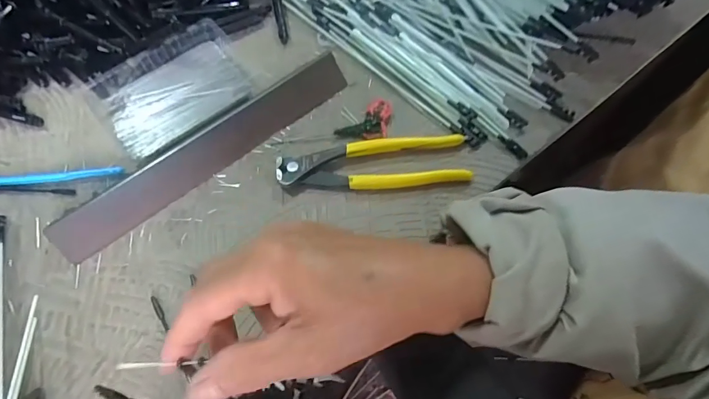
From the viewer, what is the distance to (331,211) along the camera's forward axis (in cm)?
34.1

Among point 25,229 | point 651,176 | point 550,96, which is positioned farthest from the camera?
point 651,176

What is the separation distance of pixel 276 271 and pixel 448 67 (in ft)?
0.998

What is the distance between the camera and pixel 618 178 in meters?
0.654

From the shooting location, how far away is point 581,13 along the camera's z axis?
1.169ft

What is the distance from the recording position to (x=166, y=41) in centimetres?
39.2

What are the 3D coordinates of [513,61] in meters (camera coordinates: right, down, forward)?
(0.154, -0.134, 0.389)

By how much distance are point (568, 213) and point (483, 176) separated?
15.3 cm

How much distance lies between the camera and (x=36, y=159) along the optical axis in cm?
37.0

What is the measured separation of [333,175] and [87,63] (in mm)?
267

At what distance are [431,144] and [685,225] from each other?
19.4 cm

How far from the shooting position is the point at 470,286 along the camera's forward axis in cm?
17.4

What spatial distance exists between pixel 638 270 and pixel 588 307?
0.099ft

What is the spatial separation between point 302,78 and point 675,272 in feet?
1.035

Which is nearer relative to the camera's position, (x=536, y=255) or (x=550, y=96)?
(x=536, y=255)

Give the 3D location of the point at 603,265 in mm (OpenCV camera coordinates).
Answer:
(112, 30, 181)

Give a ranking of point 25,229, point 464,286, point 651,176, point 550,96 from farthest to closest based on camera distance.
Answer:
point 651,176
point 550,96
point 25,229
point 464,286

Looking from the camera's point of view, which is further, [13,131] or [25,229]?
[13,131]

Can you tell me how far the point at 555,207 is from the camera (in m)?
0.207

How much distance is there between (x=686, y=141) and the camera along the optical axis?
1.941 feet

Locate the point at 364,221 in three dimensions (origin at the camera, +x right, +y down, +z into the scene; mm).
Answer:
(9, 19, 337)

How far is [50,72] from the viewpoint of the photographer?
1.332 ft

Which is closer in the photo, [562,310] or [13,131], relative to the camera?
[562,310]
